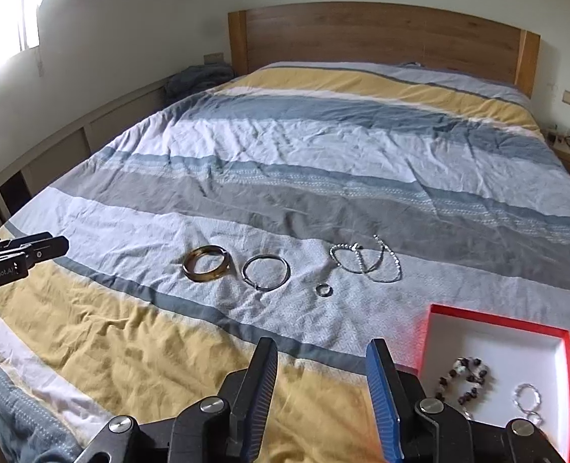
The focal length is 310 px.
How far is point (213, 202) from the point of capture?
62.5 centimetres

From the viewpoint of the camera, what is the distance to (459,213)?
530 mm

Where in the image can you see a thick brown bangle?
(207, 264)

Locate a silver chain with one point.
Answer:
(528,397)

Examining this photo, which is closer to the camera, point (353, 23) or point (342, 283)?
point (342, 283)

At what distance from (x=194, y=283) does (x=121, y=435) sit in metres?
0.398

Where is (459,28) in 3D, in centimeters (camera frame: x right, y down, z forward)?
(89.0, -115.6, 123.2)

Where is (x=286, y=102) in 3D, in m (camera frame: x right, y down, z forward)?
(-0.005, -0.536, 1.212)

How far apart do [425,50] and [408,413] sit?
1.848 metres

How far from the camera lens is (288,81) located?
1402 millimetres

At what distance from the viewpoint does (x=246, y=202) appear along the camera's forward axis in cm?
61.3

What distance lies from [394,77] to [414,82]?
0.097m

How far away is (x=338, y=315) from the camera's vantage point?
0.379 metres

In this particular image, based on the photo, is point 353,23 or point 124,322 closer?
point 124,322

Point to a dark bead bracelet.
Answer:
[468,373]

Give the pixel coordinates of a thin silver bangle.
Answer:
(266, 273)

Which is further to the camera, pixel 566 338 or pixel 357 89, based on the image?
pixel 357 89

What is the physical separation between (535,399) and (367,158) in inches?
25.27

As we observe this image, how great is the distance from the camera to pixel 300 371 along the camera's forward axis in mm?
327

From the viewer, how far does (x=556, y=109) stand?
1235mm

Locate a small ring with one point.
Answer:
(324, 291)

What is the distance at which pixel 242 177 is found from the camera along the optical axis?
0.703 metres
